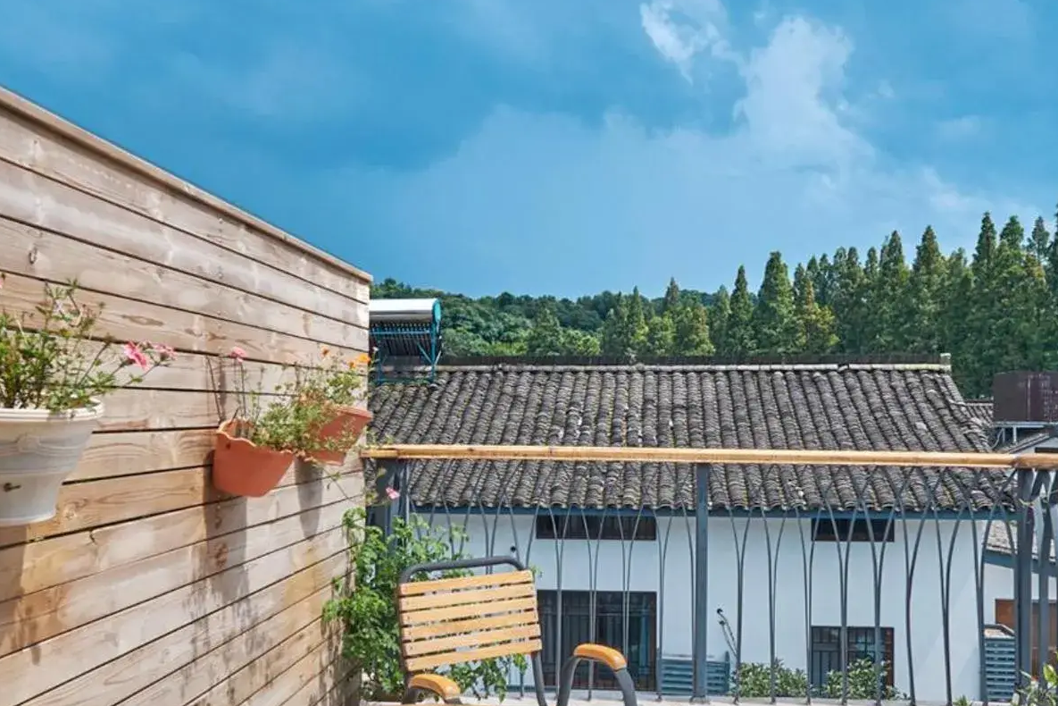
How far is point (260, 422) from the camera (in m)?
2.38
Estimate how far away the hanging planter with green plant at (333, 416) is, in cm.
277.1
